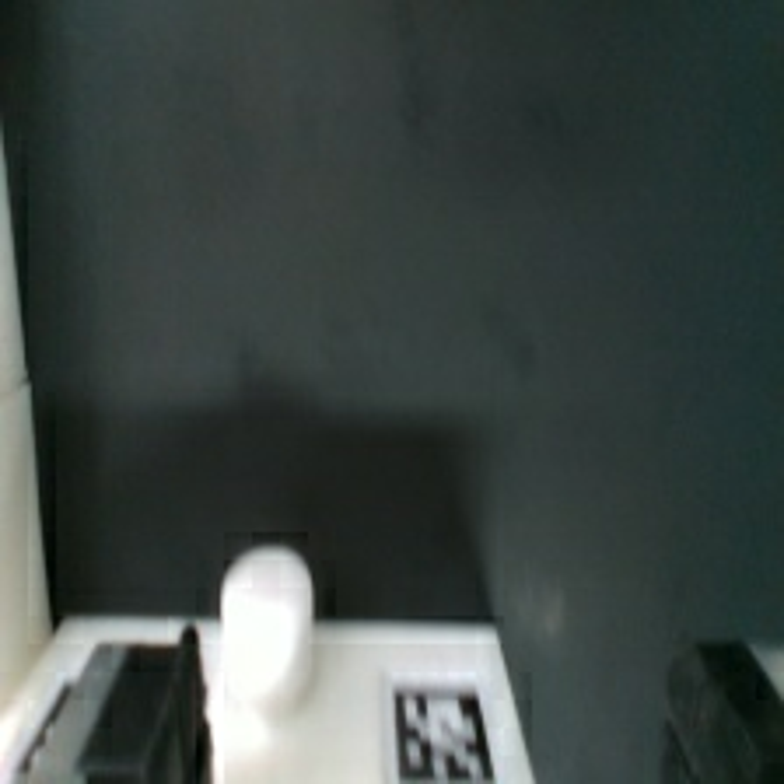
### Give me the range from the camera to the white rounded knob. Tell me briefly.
11.6 cm or so.

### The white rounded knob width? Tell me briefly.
I'd estimate 1.8 cm.

